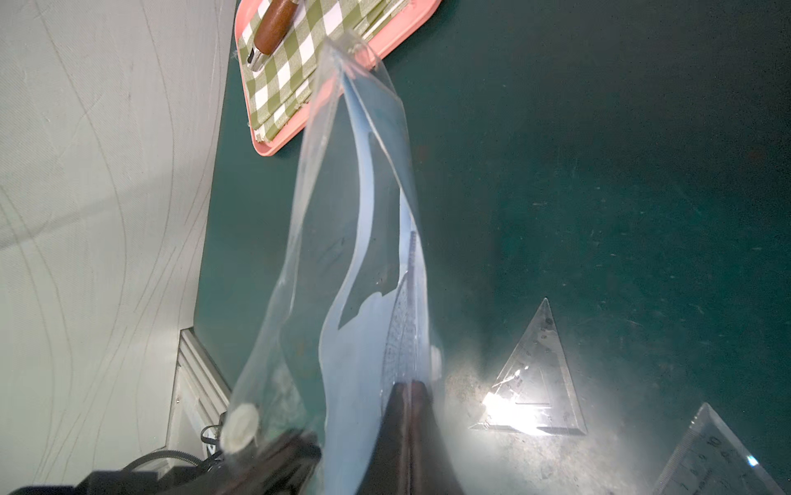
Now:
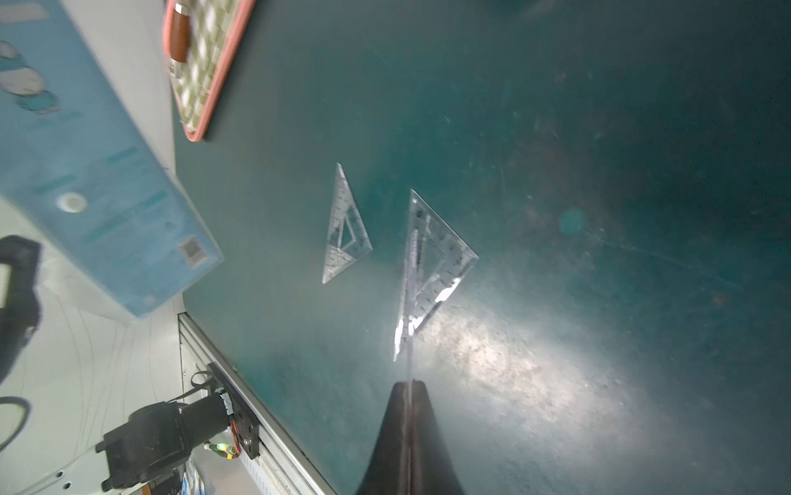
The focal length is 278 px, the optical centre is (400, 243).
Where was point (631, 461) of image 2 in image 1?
out of view
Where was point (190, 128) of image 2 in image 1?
[260, 136]
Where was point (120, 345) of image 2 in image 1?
[107, 367]
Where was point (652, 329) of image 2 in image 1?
out of view
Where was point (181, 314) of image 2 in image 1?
[185, 331]
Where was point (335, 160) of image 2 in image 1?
[536, 290]
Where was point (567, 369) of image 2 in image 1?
out of view
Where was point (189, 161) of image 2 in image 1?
[241, 167]
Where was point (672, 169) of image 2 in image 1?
out of view
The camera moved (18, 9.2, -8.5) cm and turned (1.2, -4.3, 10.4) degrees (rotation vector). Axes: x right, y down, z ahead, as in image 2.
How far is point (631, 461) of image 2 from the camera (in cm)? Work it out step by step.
Same point in image 1: out of view, so can't triangulate
Depth ≈ 14.7 cm
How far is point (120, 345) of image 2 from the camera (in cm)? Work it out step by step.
Same point in image 1: (107, 367)
Lens distortion: small
With the camera's turn undone = (107, 367) rotated by (-1.2, 4.3, -10.4) degrees = (170, 412)
Shift in y = 412 - 345 = 67 px
Pixels from centre = 412 - 243 = 169 px
Depth = (focal length * move down - pixels from centre * move ahead) / shift = (278 * 9.2 - 169 * (-8.5)) / 67 = (2557.6 - (-1436.5)) / 67 = 3994.1 / 67 = 59.6 cm
